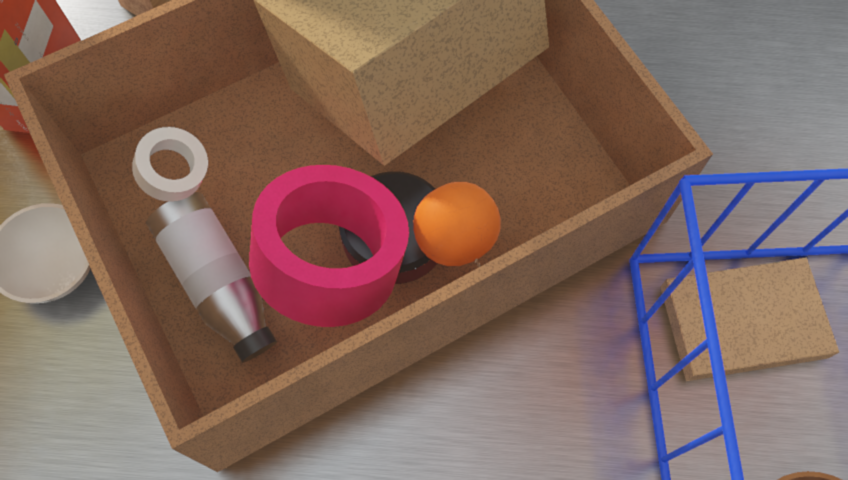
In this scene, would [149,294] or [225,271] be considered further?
[149,294]

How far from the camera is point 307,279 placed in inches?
21.69

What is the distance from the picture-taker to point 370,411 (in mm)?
637

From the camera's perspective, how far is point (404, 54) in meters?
0.57

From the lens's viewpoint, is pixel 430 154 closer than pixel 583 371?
No

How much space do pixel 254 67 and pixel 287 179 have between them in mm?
180

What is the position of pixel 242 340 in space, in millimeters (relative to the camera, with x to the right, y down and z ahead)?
(-132, 73, 621)

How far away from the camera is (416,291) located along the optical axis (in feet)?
2.19

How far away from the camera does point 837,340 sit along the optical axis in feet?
2.15

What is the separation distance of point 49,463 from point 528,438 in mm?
351

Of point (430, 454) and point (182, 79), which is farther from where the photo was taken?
point (182, 79)

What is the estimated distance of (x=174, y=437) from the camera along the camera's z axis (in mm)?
511

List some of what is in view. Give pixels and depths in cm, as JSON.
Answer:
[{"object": "bottle", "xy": [212, 273], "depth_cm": 62.0}, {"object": "box", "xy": [753, 318], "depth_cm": 64.2}]

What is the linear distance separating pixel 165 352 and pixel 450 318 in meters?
0.21

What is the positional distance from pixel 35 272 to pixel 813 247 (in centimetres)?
61.7

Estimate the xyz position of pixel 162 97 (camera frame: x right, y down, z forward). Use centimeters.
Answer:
(-21.6, -11.8, 70.5)

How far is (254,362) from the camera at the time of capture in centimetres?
64.7

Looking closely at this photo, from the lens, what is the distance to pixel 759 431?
24.83 inches
